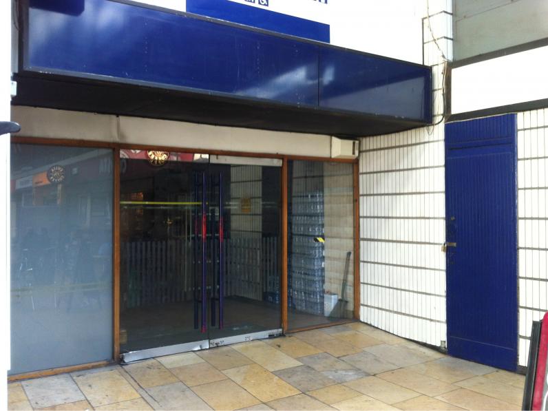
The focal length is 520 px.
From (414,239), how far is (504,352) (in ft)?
5.48

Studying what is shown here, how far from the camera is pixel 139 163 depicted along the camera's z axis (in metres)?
5.69

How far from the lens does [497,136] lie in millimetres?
5587

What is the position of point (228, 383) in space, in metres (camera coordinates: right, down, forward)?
(-0.44, 1.75, 5.08)

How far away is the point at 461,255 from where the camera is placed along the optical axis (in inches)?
233

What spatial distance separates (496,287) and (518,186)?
1103mm

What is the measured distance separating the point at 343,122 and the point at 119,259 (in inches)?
116

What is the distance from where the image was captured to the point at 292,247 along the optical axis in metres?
6.92

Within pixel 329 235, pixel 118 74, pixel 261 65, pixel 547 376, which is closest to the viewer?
pixel 547 376

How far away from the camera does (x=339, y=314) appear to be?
288 inches

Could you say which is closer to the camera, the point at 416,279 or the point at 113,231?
the point at 113,231

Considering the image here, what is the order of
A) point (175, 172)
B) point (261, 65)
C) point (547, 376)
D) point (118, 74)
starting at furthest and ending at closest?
point (175, 172) → point (261, 65) → point (118, 74) → point (547, 376)

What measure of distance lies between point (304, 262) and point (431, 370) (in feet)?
7.18

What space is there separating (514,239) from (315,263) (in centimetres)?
264

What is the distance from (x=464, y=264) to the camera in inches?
232

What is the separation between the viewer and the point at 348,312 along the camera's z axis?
7.39m

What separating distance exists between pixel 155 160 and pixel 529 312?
14.1ft

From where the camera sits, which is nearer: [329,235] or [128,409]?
[128,409]

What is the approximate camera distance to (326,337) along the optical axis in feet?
21.8

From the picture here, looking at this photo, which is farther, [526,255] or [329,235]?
[329,235]

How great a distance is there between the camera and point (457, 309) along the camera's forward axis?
5.97 m

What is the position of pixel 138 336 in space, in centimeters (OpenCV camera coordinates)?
(-150, 145, 572)

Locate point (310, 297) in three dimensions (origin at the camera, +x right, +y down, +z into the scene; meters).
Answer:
(0.50, 1.27, 7.09)
